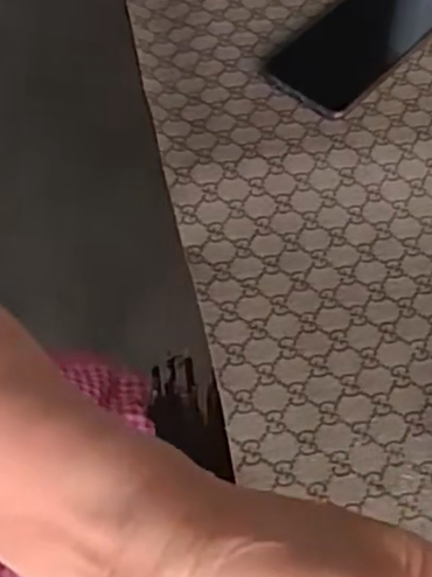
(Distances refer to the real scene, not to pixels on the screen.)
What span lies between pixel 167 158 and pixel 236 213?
0.058 m

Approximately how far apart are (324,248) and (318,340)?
0.199 feet

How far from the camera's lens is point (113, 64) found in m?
0.934

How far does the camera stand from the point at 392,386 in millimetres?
414

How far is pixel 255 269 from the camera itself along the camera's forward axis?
444 mm

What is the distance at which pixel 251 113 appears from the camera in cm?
47.9

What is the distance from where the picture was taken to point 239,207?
456mm

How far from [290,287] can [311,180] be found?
0.244ft

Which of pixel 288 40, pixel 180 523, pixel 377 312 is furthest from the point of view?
pixel 288 40

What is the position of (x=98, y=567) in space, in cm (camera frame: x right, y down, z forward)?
(-3.1, 7.5, 21.3)

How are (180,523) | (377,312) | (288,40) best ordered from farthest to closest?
(288,40) → (377,312) → (180,523)

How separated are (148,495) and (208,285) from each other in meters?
0.237

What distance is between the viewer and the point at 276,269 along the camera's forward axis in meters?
0.444

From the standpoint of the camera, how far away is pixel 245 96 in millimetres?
487

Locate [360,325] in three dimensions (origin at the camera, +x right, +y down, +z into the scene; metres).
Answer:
(0.087, 0.021, 0.429)

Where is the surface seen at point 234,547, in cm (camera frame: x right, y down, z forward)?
(0.5, 6.4, 18.9)

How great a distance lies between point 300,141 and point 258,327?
13.0cm

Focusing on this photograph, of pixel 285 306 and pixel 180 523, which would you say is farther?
pixel 285 306

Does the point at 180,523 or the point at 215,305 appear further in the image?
the point at 215,305

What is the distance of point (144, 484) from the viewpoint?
21.3 centimetres

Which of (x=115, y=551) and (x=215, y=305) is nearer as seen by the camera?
(x=115, y=551)

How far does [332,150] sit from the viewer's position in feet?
1.531

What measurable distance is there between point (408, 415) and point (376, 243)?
10.9cm
